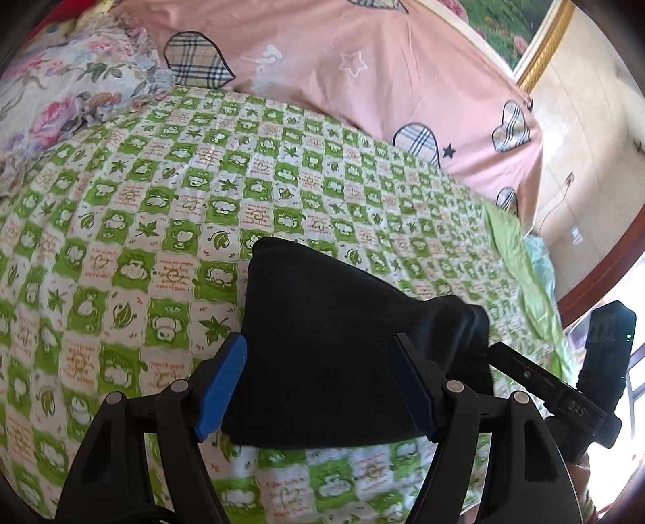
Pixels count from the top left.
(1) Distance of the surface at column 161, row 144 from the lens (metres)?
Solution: 0.270 metres
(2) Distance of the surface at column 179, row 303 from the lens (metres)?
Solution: 0.187 metres
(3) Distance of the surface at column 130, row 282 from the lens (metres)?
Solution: 0.173 metres
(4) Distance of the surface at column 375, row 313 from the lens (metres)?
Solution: 0.185 metres
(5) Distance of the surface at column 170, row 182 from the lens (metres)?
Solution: 0.252 metres
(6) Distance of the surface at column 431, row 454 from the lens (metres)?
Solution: 0.188 metres
